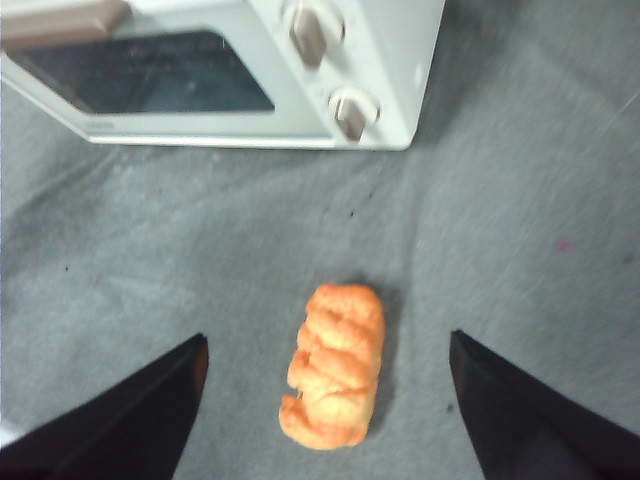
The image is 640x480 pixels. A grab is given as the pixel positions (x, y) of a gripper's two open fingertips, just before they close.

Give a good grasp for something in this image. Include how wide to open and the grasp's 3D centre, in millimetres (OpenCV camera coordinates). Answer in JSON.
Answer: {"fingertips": [[291, 351], [397, 379]], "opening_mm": 80, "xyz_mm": [9, 87, 311]}

